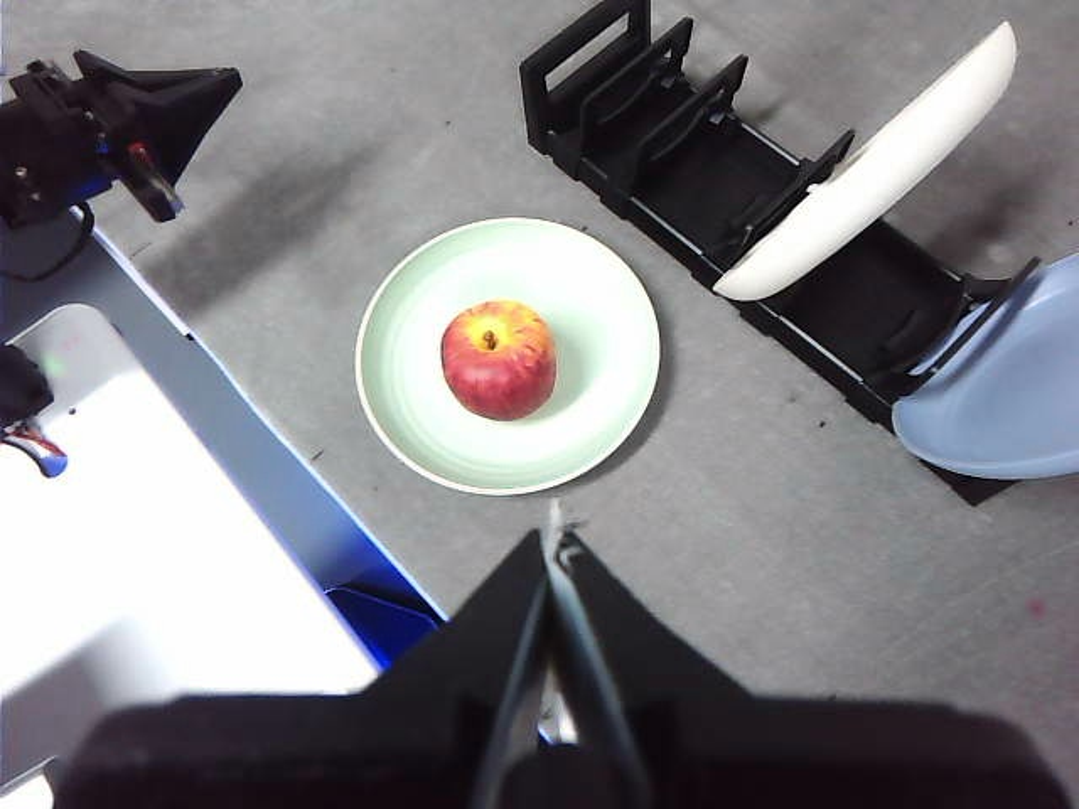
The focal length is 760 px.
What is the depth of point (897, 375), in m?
0.47
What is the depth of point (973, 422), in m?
0.44
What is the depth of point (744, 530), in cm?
47.2
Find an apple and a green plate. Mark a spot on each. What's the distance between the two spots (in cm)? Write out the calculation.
Apple: pixel (499, 363), depth ≈ 44.6 cm
Green plate: pixel (536, 262), depth ≈ 53.7 cm
Difference in the image plane ≈ 7.9 cm
Depth difference = 53.7 − 44.6 = 9.1 cm
Distance = √(difference in the image plane² + depth difference²) = √(7.9² + 9.1²) = 12.1 cm
